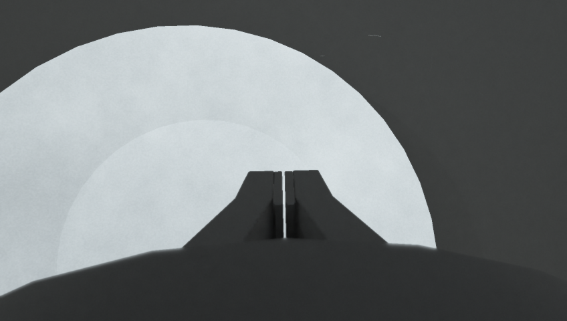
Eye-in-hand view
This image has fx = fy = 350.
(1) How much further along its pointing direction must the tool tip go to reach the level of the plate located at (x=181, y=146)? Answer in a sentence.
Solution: The plate lies ahead of the gripper tips, along the gripper axis, by 2.7 inches.
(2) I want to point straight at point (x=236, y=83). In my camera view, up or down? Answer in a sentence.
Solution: To point right at point (x=236, y=83), the image-frame shift for the gripper is up.
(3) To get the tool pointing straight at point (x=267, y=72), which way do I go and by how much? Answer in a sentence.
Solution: To point right at point (x=267, y=72), I need to shift 0.3 inches to the left and 1.0 inches up.
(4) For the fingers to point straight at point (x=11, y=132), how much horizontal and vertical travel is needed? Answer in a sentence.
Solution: Relative to where the gripper currently aims, point (x=11, y=132) lies 4.4 inches to the left and 0.3 inches up.
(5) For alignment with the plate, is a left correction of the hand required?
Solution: yes
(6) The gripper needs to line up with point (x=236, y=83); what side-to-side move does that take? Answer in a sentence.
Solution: The side offset from the fingertips to point (x=236, y=83) works out to 0.9 inches to the left.
